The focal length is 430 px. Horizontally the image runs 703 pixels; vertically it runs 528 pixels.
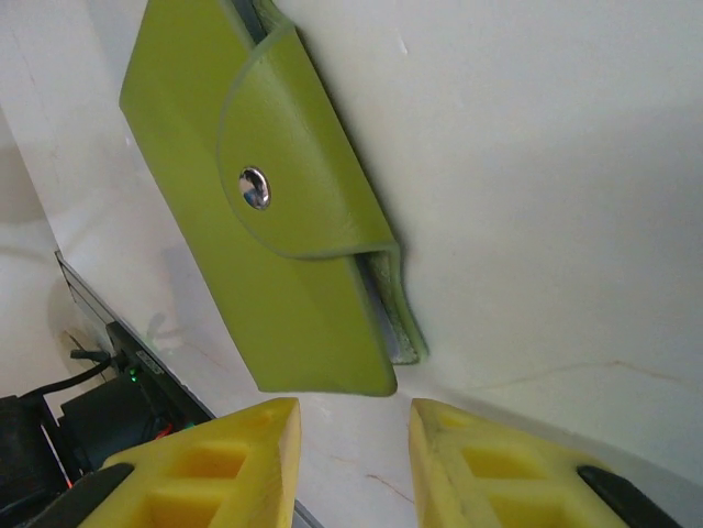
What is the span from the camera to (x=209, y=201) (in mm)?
119

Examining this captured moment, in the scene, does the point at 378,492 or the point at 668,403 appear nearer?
the point at 668,403

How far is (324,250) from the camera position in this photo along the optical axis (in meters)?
0.09

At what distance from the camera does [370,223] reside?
0.279ft

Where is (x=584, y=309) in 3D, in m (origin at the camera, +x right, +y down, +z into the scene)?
(0.038, 0.007, 0.068)

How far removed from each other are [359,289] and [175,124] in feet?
0.23

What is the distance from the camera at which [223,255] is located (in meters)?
0.12

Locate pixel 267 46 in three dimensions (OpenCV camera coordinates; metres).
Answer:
(-0.016, -0.042, 0.083)

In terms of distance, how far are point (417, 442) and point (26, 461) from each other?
0.960 feet

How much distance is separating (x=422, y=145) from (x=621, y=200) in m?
0.03

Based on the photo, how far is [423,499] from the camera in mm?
79

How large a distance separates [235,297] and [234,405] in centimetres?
11.8

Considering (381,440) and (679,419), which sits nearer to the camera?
(679,419)

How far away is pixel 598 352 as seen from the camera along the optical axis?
2.74 inches

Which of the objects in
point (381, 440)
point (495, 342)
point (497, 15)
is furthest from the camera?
point (381, 440)

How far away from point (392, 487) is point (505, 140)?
0.372ft

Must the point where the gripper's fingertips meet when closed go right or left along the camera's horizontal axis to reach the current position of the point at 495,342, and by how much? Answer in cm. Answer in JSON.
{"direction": "right", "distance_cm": 2.7}

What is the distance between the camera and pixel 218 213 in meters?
0.12

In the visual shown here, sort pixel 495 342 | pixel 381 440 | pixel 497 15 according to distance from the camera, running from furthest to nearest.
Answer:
pixel 381 440
pixel 495 342
pixel 497 15

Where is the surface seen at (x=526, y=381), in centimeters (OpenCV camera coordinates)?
(3.4, 2.2, 8.2)

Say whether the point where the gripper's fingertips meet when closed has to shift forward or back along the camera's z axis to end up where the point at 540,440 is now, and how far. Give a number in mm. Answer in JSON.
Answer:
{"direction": "back", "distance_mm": 22}

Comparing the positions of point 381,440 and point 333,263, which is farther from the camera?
point 381,440

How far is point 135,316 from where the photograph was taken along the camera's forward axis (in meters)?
0.33

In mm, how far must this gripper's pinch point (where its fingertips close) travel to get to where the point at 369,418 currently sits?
39

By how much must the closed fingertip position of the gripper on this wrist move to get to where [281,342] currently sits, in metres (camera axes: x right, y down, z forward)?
(-0.020, -0.012, 0.027)

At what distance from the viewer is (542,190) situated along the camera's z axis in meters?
0.07

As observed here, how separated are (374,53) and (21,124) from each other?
45.6 cm
